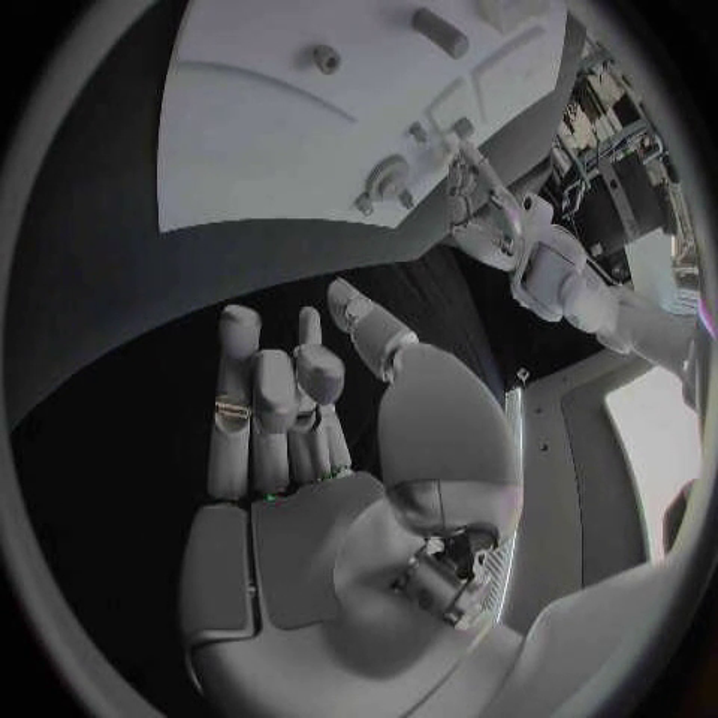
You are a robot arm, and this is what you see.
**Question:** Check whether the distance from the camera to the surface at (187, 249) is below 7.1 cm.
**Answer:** No

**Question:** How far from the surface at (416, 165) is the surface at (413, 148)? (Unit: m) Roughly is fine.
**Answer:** ~0.03 m

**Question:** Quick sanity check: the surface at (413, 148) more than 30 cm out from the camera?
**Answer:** No

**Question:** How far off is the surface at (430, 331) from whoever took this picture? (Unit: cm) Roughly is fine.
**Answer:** ~123 cm

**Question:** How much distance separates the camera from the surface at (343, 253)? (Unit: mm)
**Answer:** ~363 mm

